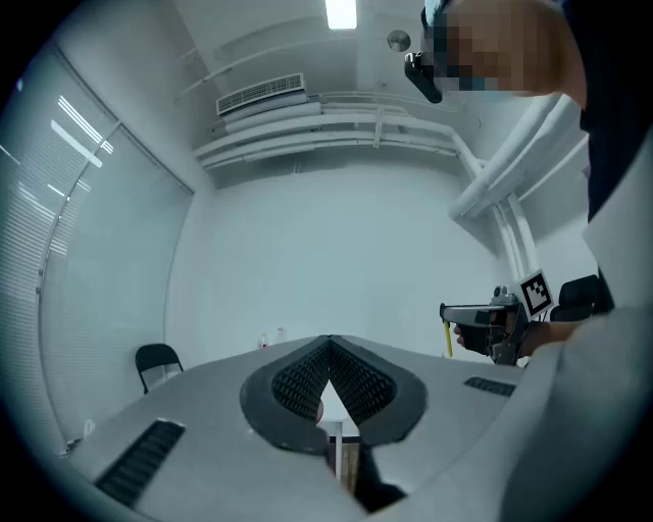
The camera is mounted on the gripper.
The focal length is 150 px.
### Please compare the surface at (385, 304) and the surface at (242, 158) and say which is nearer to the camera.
the surface at (385, 304)

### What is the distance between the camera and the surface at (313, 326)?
approximately 1.13 m

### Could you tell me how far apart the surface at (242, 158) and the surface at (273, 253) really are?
approximately 1.21 m

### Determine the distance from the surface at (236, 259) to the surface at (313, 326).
approximately 0.97 m

